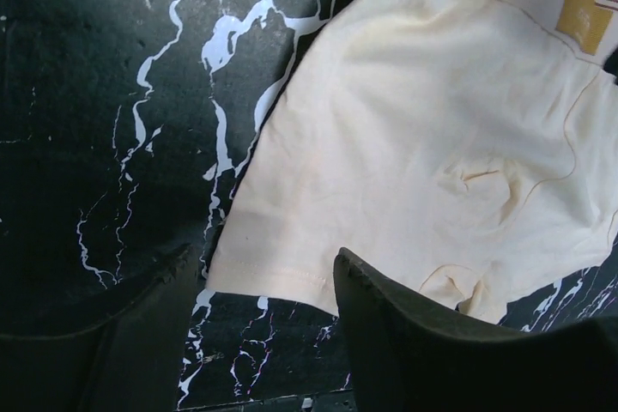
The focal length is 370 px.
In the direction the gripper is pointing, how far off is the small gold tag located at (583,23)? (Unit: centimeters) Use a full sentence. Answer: Along the gripper's pointing direction, the small gold tag located at (583,23) lies ahead of the fingertips by 12.9 centimeters.
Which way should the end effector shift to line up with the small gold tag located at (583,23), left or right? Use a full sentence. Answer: To reach the small gold tag located at (583,23), the hand has to go right.
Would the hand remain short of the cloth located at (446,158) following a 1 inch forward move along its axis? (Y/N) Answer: Y.
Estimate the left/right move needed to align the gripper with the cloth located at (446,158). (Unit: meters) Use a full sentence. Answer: To line the gripper up with the cloth located at (446,158), it needs to move 0.102 meters right.
